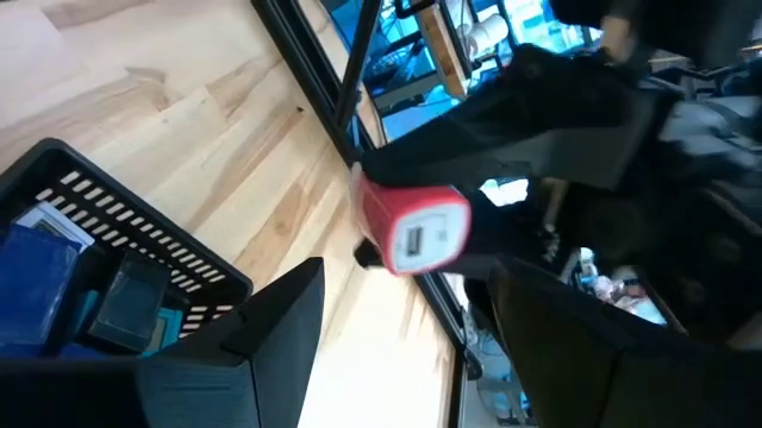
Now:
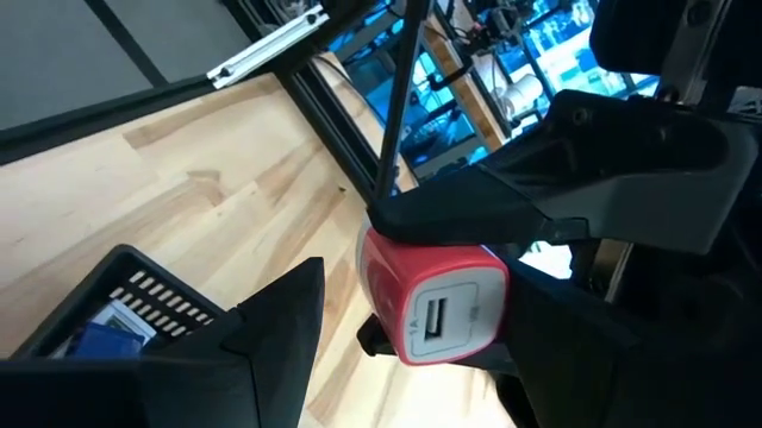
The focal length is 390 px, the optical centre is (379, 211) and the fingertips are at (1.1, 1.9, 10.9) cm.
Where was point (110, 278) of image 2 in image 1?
[36, 176]
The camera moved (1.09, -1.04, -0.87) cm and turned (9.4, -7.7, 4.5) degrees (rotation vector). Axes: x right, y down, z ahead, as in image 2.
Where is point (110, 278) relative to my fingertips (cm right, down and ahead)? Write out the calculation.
Match in image 1: (36, 176)
Lens distortion: small
Corrected for the turn = (36, 176) rotated by (-9.4, 7.7, -4.5) degrees = (119, 263)
Shift in y = 263 - 278 = -15 px
Pixels from centre = 263 - 211 = 52 px
Depth = (focal length × move down - pixels from centre × move ahead) / shift = (390 × (-1.04) - 52 × (-0.87)) / (-15) = (-405.6 - (-45.24)) / (-15) = -360.36 / (-15) = 24.0 cm
Right of the camera ≈ -16.7 cm
Down from the camera ≈ 4.3 cm
From the fingertips = (right, down, depth) - fingertips = (-16.7, 4.3, 24.0) - (1.1, 1.9, 10.9) = (-17.8, 2.4, 13.1) cm
Between the fingers? no
